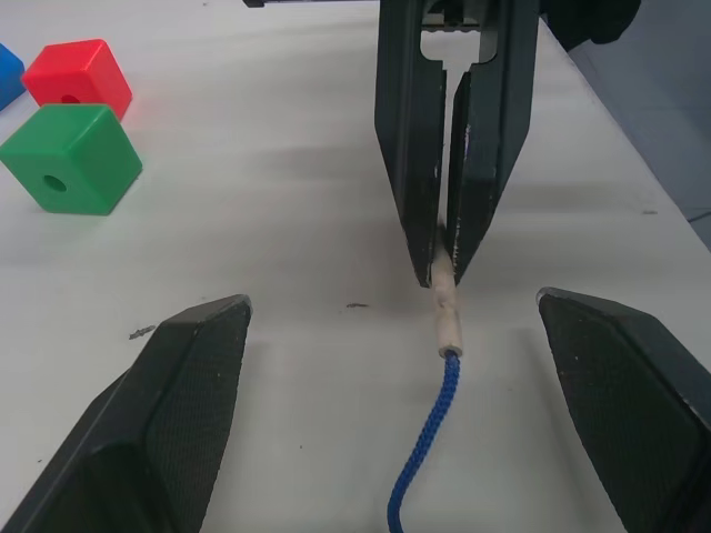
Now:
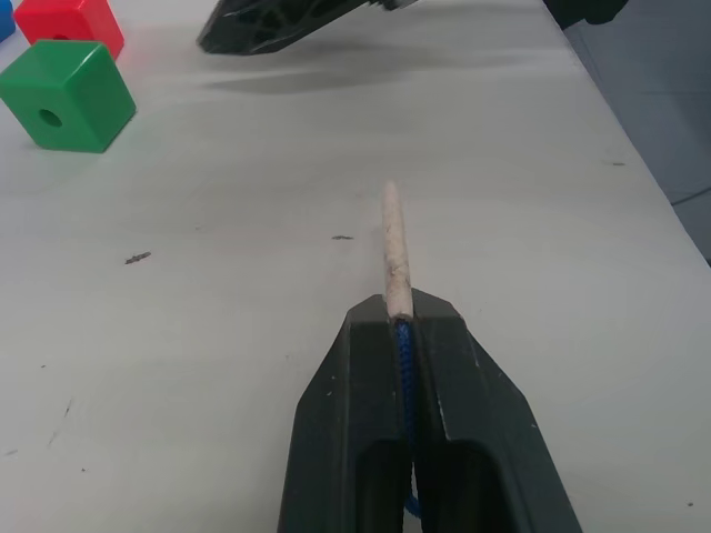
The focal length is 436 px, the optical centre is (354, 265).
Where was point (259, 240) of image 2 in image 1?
[269, 310]
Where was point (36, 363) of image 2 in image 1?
[31, 456]
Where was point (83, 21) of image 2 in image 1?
[90, 82]
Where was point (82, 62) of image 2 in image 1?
[87, 128]
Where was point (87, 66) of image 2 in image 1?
[91, 131]
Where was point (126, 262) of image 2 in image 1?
[129, 337]
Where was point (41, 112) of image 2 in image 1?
[45, 178]
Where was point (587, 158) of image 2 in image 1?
[615, 207]
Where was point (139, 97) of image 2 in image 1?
[146, 153]
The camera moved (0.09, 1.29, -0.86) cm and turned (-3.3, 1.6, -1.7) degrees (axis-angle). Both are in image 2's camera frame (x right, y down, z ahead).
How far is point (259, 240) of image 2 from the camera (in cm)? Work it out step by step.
In image 1: (269, 310)
Lens distortion: small
Corrected for the turn = (269, 310) rotated by (3.3, -1.6, 1.7) degrees = (256, 282)
Disparity in y = 282 - 240 = 42 px
Pixels from centre = 282 - 265 = 17 px
Depth = (focal length × move down - pixels from centre × move ahead) / disparity = (436 × 1.29 - 17 × (-0.86)) / 42 = (562.44 - (-14.62)) / 42 = 577.06 / 42 = 13.7 cm
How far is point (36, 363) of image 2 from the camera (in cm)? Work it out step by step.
In image 1: (31, 456)
Lens distortion: too large to triangulate
Depth ≈ 11.7 cm
